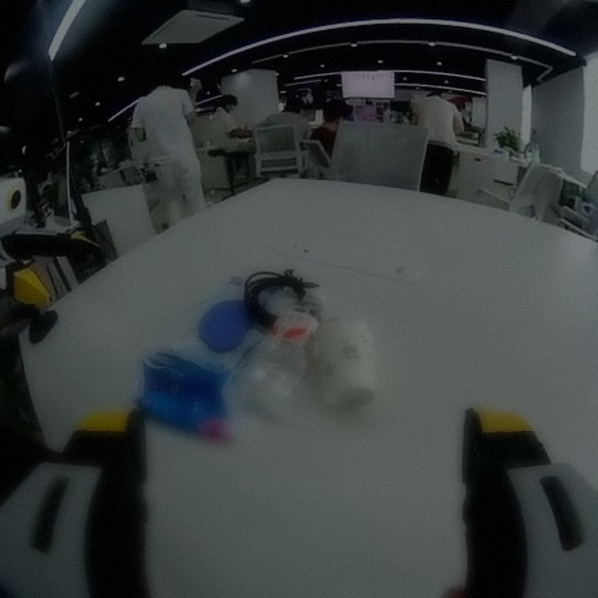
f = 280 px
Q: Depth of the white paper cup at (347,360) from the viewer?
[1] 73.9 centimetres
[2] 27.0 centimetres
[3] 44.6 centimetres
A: 2
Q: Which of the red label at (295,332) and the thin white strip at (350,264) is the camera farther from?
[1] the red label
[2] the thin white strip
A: 2
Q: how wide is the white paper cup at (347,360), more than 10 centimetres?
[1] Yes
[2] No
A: 2
